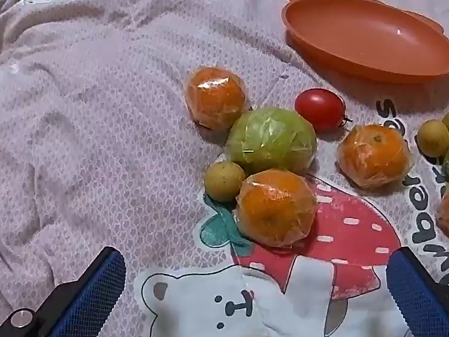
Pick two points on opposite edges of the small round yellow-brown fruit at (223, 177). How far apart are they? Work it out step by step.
Physical size ≈ 2.2 cm
Edge pixels: (213, 199), (231, 161)
Size in pixels = sqrt((231 - 213)^2 + (199 - 161)^2) = 42 px
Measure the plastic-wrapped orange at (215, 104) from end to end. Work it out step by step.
Physical size ≈ 3.8 cm
Edge pixels: (215, 67), (215, 130)
Size in pixels = 130 - 67 = 63 px
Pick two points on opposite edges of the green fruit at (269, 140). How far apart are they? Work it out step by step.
Physical size ≈ 4.9 cm
Edge pixels: (227, 142), (316, 139)
Size in pixels = sqrt((316 - 227)^2 + (142 - 139)^2) = 89 px
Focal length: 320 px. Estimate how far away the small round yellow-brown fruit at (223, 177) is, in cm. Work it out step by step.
Depth = focal length * physical size / size in pixels = 320 * 2.2 / 42 = 16.8 cm
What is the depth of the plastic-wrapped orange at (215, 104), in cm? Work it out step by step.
Depth = focal length * physical size / size in pixels = 320 * 3.8 / 63 = 19.3 cm
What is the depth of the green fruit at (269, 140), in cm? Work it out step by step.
Depth = focal length * physical size / size in pixels = 320 * 4.9 / 89 = 17.6 cm
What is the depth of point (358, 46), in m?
0.264
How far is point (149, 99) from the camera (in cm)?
19.2
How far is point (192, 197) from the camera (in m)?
0.170
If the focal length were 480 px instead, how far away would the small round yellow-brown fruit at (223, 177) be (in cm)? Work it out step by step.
Depth = focal length * physical size / size in pixels = 480 * 2.2 / 42 = 25.1 cm
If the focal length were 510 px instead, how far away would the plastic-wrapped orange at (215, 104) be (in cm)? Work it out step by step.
Depth = focal length * physical size / size in pixels = 510 * 3.8 / 63 = 30.8 cm
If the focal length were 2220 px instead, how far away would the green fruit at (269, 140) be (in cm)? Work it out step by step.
Depth = focal length * physical size / size in pixels = 2220 * 4.9 / 89 = 122.2 cm
